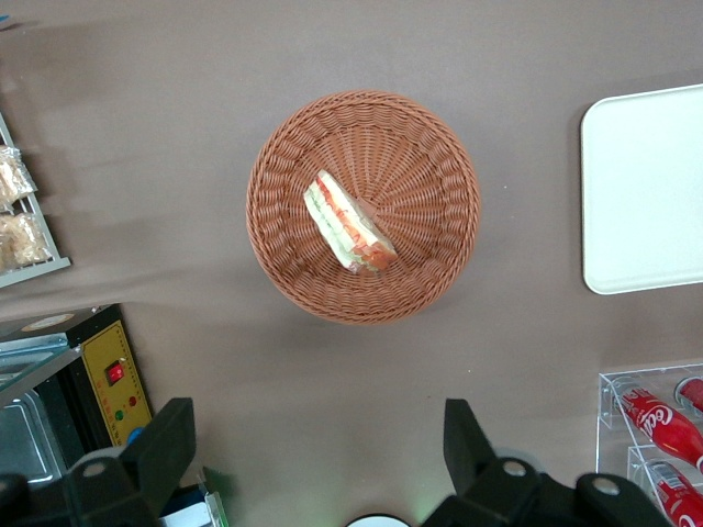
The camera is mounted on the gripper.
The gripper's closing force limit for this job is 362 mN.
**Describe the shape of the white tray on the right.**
It is a rectangle with rounded corners.

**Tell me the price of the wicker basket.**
Can't tell from the photo

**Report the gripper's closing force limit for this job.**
362 mN

**How far apart are the sandwich at x=348, y=223 and the round brown wicker basket at x=274, y=251 in real space, point to point? Round it. Answer in a sentence.**
A straight line from the sandwich at x=348, y=223 to the round brown wicker basket at x=274, y=251 would be 13 centimeters long.

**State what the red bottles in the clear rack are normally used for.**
Holding a drink

**Compared with the sandwich at x=348, y=223, is the cream tray at x=642, y=186 closer to the camera?**
No

